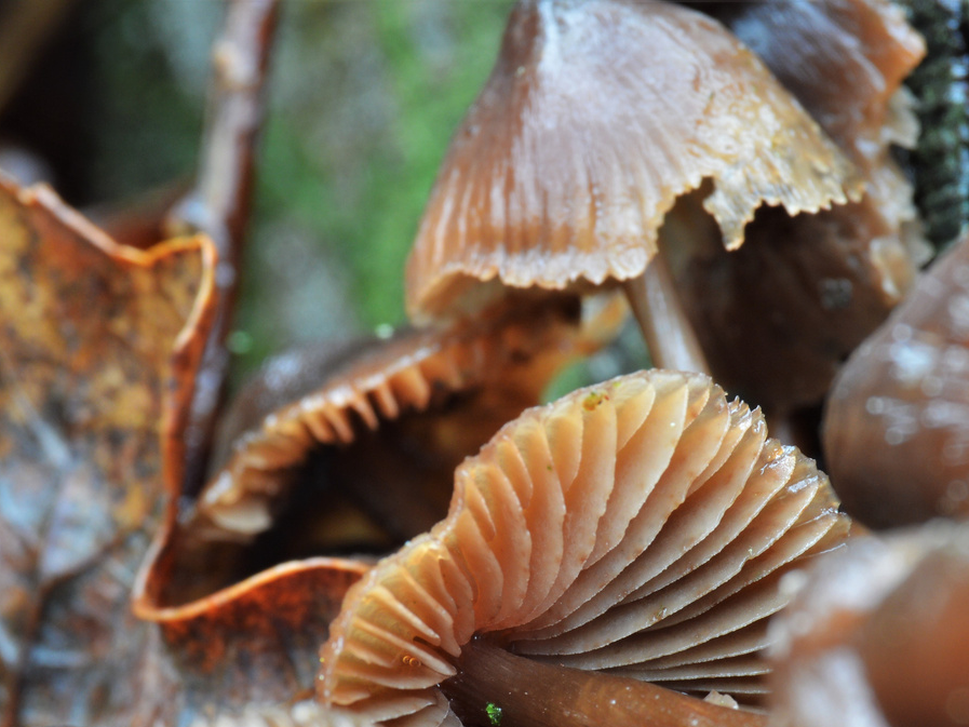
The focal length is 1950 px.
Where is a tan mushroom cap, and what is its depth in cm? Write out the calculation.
Pixel: (581, 576)
Edges: (372, 718), (777, 444)
Span in the image = sqrt((777 - 372)**2 + (718 - 444)**2) = 489 px
Real span ~ 3.1 cm
Depth = focal length * real span / span in the image = 1950 * 3.1 / 489 = 12.4 cm
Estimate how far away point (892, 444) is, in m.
0.098
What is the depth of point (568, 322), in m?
0.152
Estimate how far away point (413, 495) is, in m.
0.158
